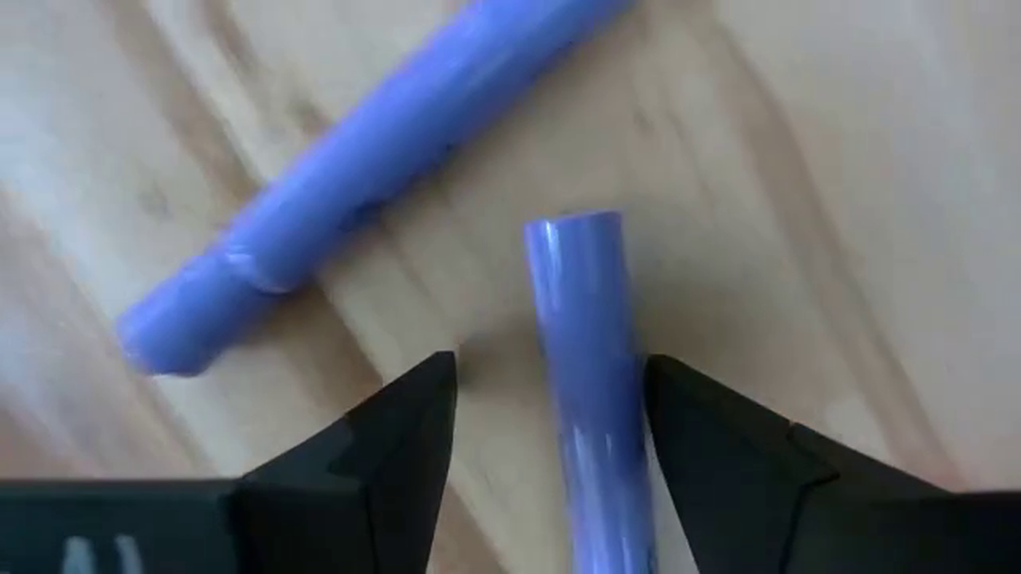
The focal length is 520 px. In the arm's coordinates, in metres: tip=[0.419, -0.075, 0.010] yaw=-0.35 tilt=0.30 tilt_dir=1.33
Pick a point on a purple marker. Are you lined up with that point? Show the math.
Purple marker: at (589, 383)
Going straight down, the gripper lands at: (561, 381)
Gap right in the picture ~ 0.005 m
Gap up in the picture ~ 0.002 m
Picture right, in the arm's axes = (cos(yaw), sin(yaw)) = (cos(-0.35), sin(-0.35)) = (0.939, -0.343)
Picture up, in the arm's axes = (-sin(yaw), cos(yaw)) = (0.343, 0.939)
Move = gap right * picture right + gap up * picture up = 0.005 * (0.939, -0.343) + 0.002 * (0.343, 0.939) = (0.005, 0.000) m
Target = tip + move = (0.419, -0.075) + (0.005, 0.000) = (0.424, -0.075) m
Length of the move = sqrt(0.005**2 + 0.000**2) = 0.005 m
Lined up (within 0.02 m)? 0.005 < 0.02, so yes
